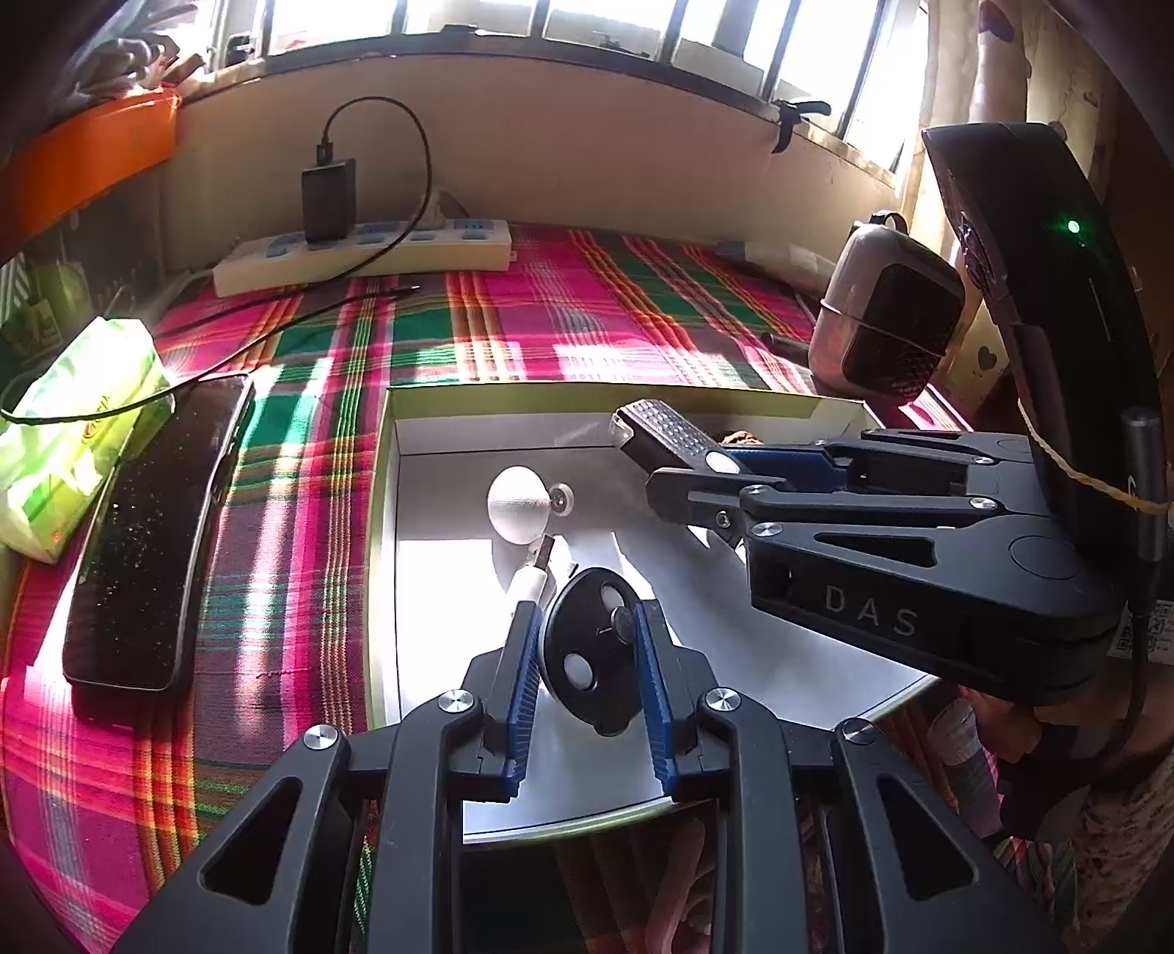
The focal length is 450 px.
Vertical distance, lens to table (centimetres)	14
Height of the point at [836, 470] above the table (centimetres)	6
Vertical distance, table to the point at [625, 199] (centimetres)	4
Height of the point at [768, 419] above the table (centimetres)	2
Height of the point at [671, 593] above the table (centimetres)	0
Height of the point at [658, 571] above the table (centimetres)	0
